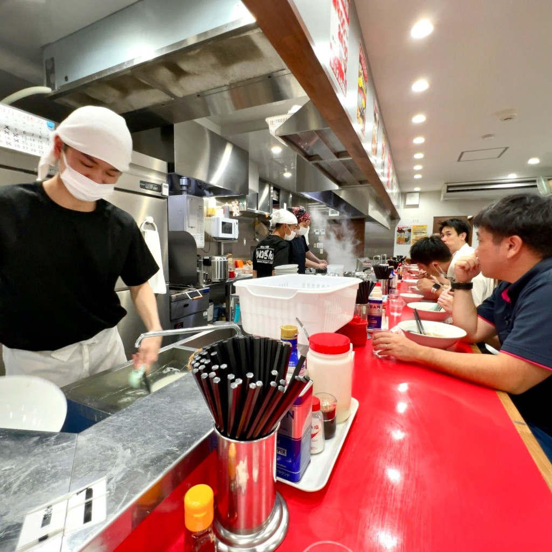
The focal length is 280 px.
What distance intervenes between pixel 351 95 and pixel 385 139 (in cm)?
229

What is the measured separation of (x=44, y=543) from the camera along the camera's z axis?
352mm

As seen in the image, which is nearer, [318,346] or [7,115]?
[318,346]

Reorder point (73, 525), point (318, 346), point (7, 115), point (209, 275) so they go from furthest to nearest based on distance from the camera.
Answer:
point (209, 275), point (7, 115), point (318, 346), point (73, 525)

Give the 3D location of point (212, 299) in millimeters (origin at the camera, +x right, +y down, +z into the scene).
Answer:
(-972, 360, 4270)

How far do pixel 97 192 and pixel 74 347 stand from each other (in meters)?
0.72

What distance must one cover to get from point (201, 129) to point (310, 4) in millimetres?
2938

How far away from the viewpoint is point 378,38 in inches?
83.1

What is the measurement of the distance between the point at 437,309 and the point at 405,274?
11.8 feet

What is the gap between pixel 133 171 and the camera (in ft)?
8.76

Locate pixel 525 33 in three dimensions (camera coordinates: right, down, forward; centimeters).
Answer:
(184, -179, 205)

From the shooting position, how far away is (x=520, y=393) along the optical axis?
104 cm

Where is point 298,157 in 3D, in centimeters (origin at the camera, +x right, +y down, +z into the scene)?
(38, -196, 459)

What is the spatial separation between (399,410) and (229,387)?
723 mm

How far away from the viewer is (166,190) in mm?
3072

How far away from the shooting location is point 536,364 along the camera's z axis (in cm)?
98

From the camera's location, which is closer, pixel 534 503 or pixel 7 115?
pixel 534 503

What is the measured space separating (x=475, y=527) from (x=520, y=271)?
118 centimetres

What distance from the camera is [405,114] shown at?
329 cm

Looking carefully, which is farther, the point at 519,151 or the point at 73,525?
the point at 519,151

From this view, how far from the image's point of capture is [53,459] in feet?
1.64

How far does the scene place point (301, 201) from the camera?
7359 mm

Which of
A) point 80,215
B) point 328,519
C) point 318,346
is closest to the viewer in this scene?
point 328,519
